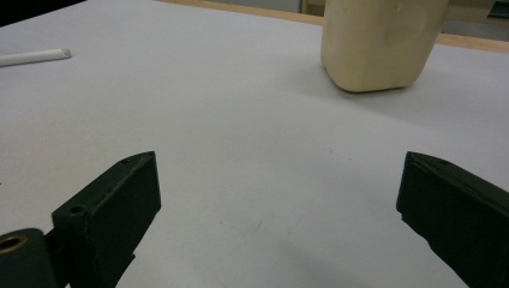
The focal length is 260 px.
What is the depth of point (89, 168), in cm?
20.3
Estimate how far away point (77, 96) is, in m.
0.28
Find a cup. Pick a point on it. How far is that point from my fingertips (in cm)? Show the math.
Where the fingertips would meet: pixel (274, 159), depth ~ 11.2 cm
Cup: pixel (378, 41), depth ~ 20.8 cm
Ahead = object depth - fingertip depth = 20.8 - 11.2 = 9.6 cm
Right of the fingertips ~ 9.1 cm
Down from the fingertips ~ -8.9 cm
Distance = sqrt(ahead**2 + right**2 + down**2) = sqrt(9.6**2 + 9.1**2 + (-8.9)**2) = 15.9 cm
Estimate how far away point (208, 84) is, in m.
0.28
